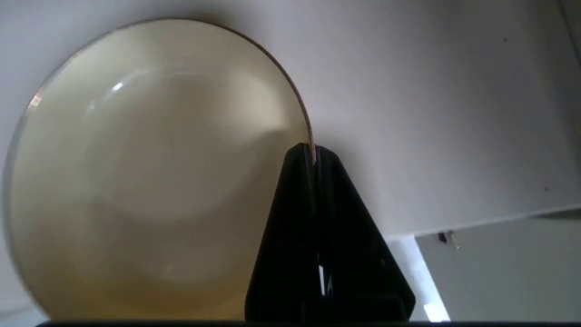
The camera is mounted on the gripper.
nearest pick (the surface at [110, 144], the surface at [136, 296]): the surface at [136, 296]
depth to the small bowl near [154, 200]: 18.0 centimeters
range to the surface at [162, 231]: 17.8 centimeters
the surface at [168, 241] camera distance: 17.6 centimeters
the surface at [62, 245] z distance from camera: 16.3 centimeters
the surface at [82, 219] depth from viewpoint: 17.4 centimeters
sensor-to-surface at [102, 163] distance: 18.4 centimeters
